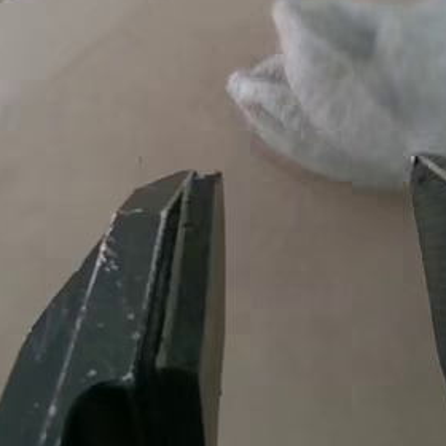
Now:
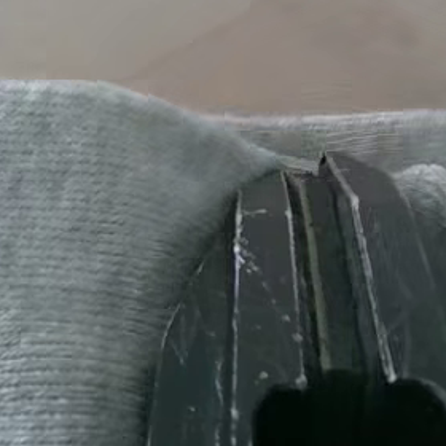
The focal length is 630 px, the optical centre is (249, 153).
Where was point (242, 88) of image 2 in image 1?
out of view
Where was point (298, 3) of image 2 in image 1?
out of view
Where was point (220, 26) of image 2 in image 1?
out of view
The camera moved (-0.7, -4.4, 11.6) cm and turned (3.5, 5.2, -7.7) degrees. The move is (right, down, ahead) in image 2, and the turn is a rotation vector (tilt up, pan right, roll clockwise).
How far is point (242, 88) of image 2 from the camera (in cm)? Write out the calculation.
In image 1: out of view, so can't triangulate
Depth ≈ 13.5 cm
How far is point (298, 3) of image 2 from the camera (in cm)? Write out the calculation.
In image 1: out of view, so can't triangulate
Depth ≈ 16.1 cm
